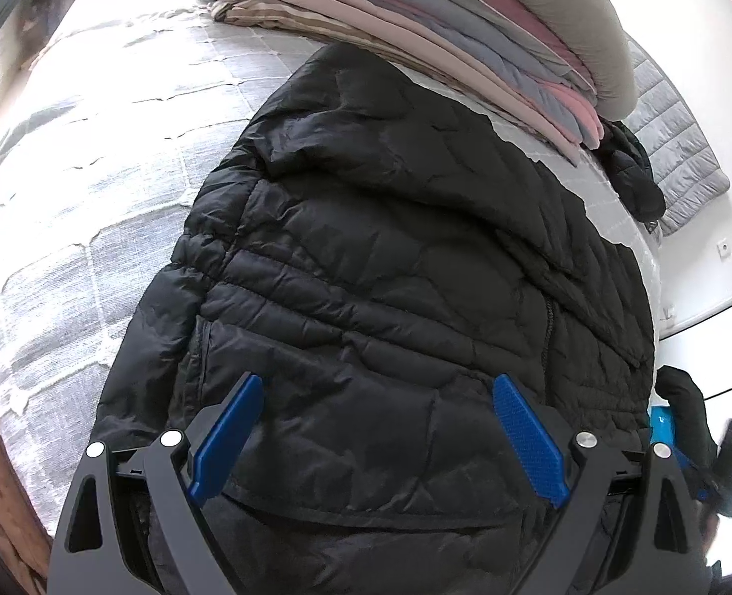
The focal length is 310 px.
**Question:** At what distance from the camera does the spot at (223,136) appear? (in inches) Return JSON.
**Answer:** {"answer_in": 7.4}

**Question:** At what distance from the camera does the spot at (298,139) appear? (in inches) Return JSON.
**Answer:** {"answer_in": 7.1}

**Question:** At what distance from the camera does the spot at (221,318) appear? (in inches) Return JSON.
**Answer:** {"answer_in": 5.3}

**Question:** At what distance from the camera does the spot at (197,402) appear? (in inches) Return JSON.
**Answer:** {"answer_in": 4.6}

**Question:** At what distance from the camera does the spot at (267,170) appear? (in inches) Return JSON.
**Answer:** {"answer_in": 7.0}

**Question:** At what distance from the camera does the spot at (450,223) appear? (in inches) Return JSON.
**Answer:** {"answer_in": 9.3}

